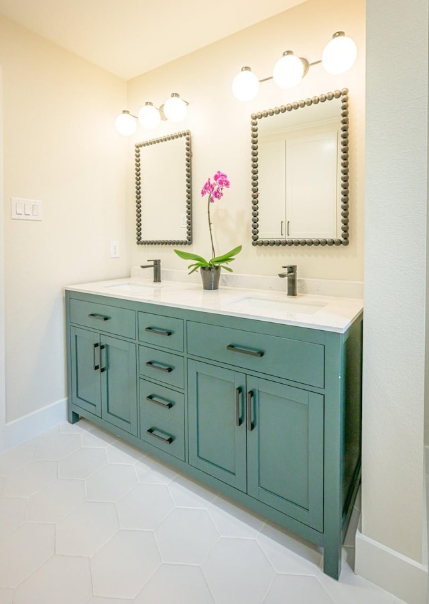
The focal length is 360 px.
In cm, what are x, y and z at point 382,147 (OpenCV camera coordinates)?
(51, -47, 109)

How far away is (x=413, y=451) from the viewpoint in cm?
111

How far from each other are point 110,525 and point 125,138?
2.37 meters

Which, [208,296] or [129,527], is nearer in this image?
[129,527]

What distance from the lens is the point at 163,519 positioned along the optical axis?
1.48 metres

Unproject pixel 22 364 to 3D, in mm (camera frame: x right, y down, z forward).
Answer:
(-1115, 360, 2074)

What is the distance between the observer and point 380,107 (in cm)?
109

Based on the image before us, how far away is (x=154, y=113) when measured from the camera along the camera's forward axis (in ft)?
7.39

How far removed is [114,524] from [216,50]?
247 cm

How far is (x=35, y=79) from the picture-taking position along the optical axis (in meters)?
2.02

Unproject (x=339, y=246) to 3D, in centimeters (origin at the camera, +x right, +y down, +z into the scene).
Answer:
(61, -27, 173)

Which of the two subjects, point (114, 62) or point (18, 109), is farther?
point (114, 62)

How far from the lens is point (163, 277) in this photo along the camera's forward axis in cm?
245

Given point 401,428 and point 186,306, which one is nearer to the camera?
point 401,428

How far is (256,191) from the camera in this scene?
193 centimetres

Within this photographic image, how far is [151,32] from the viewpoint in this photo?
1995mm

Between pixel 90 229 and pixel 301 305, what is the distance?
1.52 m

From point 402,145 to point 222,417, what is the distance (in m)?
1.16

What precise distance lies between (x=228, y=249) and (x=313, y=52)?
105cm

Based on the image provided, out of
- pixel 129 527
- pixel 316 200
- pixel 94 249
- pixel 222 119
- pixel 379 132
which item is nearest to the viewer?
pixel 379 132

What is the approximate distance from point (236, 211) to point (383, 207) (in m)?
1.06

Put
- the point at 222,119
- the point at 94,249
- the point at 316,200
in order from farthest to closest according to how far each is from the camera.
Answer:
1. the point at 94,249
2. the point at 222,119
3. the point at 316,200

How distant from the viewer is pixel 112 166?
250 cm
